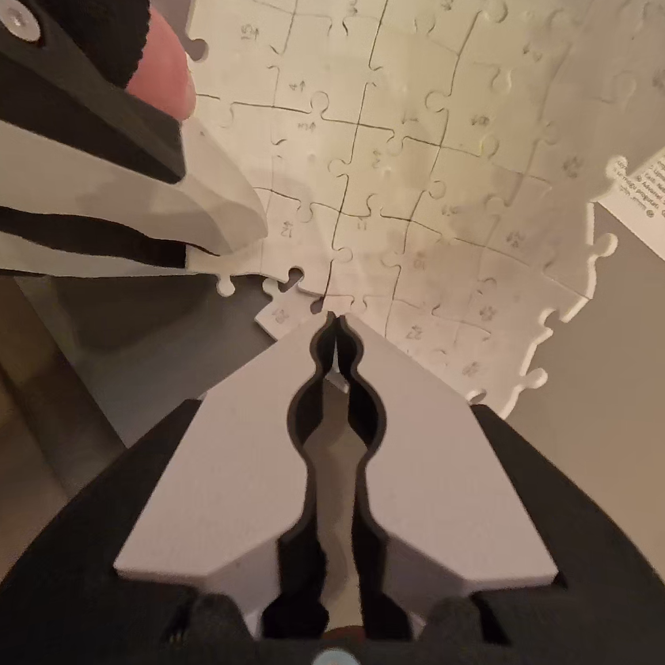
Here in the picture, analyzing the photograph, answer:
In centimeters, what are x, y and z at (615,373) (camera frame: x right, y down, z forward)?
(10.2, 1.6, 16.7)

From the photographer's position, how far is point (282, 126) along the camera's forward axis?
0.489 feet

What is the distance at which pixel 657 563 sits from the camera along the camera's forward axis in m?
0.162

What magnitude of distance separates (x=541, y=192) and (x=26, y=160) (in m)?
0.119

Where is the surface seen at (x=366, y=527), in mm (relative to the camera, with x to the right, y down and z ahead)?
(5, 30, 69)

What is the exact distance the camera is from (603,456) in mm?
165

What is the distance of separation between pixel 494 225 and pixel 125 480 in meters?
0.117

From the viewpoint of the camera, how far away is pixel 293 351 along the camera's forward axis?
4.40 inches

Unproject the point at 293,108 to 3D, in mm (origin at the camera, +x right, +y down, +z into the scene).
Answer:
(-12, -68, 147)

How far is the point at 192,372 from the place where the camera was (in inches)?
6.37

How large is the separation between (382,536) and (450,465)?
0.019 meters

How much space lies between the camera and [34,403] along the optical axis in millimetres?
185

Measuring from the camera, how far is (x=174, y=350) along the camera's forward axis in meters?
0.162

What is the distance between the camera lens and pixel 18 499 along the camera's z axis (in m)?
0.173

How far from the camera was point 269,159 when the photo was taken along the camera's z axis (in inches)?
6.04
